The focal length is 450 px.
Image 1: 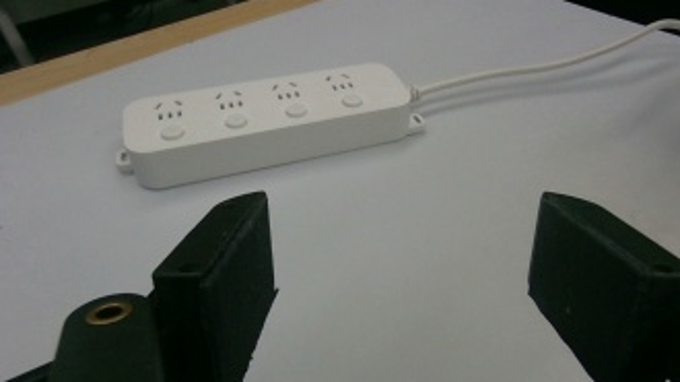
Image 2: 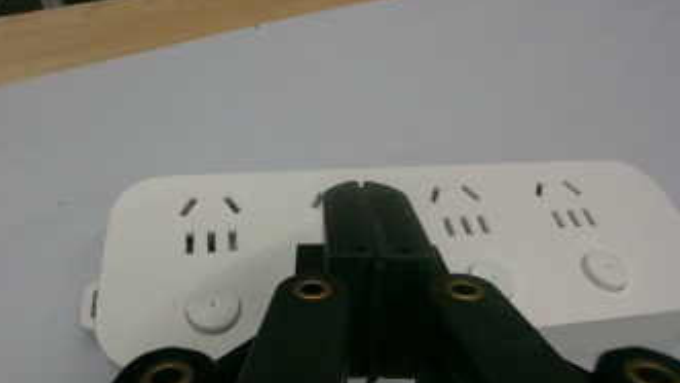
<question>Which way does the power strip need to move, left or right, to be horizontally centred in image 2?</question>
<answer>left</answer>
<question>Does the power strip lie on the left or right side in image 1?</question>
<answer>left</answer>
